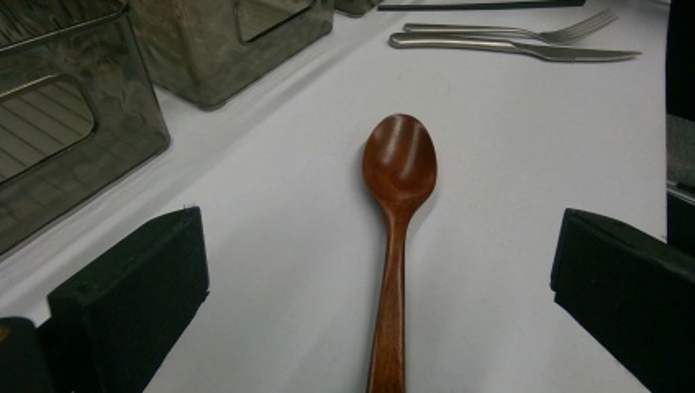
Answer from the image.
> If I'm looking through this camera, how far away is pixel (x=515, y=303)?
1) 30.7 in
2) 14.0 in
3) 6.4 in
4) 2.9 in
3
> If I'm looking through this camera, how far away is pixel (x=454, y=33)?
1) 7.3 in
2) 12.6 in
2
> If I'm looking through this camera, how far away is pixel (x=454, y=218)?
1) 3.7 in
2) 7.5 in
2
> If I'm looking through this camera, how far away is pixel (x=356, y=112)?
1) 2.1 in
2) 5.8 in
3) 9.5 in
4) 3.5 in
3
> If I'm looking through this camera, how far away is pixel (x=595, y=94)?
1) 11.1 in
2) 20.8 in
1
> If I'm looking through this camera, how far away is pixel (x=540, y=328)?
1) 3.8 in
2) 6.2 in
2
